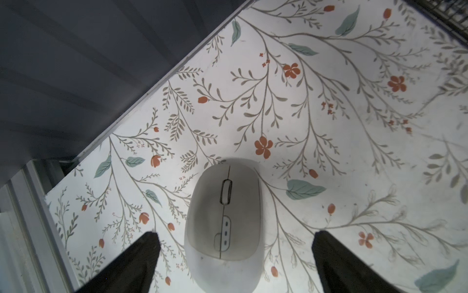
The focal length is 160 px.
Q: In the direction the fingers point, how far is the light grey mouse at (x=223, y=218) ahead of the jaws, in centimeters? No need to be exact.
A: 3 centimeters
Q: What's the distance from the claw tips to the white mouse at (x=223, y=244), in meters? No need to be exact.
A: 0.03 meters
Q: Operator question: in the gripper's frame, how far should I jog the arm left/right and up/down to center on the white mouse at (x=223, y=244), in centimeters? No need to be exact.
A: left: 1 centimeter, down: 3 centimeters
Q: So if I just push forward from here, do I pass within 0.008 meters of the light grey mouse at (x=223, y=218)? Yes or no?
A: no
